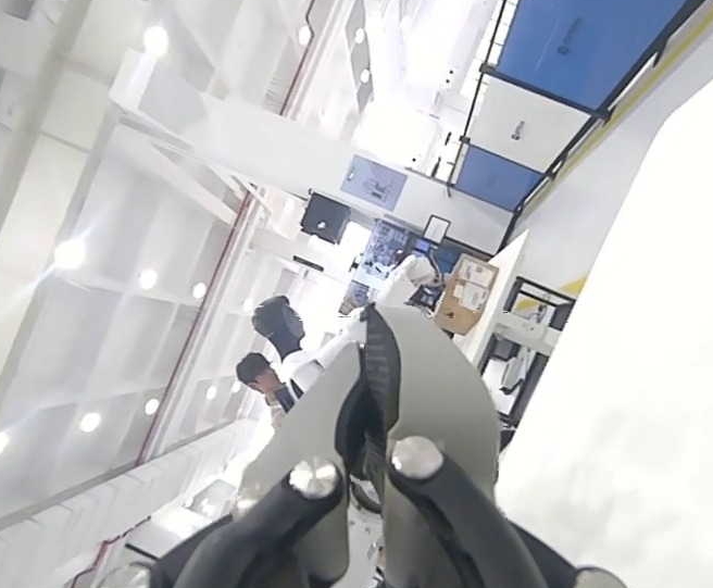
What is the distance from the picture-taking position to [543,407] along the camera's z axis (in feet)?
2.036

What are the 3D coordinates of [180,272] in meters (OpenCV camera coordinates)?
(-1.773, -0.185, 5.208)

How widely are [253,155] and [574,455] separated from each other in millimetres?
4106

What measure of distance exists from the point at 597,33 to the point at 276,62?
3.102 meters

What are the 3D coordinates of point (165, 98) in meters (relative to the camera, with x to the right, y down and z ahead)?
(-1.365, -1.400, 3.837)

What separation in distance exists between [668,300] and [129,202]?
4.607 meters

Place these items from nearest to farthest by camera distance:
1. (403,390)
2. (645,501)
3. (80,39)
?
(403,390) < (645,501) < (80,39)

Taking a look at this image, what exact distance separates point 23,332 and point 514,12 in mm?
3921

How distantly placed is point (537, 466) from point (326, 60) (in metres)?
5.555

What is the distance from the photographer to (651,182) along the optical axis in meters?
0.585

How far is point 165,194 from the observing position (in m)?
4.731

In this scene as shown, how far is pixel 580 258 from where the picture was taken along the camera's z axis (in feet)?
9.575

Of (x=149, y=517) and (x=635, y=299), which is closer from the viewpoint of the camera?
(x=635, y=299)

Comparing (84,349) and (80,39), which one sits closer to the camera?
(80,39)

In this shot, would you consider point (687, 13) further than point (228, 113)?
No

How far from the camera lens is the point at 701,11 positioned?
259.1cm

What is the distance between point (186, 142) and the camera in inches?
162.91

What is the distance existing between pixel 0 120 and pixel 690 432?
4211 millimetres

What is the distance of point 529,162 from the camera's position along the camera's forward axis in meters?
4.371

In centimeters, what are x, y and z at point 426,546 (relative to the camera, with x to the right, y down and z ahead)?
(1.2, 4.3, 7.8)

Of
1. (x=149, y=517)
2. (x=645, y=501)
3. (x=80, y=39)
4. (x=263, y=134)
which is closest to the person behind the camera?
(x=645, y=501)

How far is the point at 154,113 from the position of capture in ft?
12.464

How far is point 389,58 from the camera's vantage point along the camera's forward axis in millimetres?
5631
